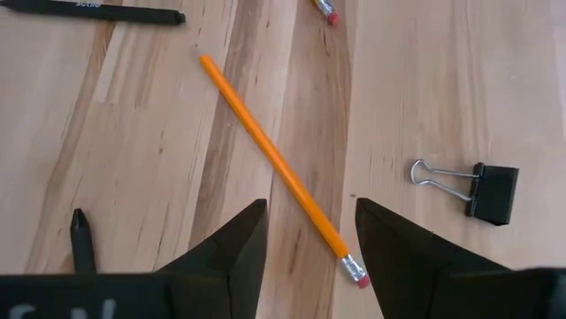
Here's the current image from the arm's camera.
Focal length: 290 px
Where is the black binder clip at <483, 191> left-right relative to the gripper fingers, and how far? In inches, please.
4.0 inches right, more or less.
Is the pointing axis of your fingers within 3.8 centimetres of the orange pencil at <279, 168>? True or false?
true
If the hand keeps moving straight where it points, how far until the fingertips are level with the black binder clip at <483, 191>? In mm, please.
That'd be 50 millimetres.
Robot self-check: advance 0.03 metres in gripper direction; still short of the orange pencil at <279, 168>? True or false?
true
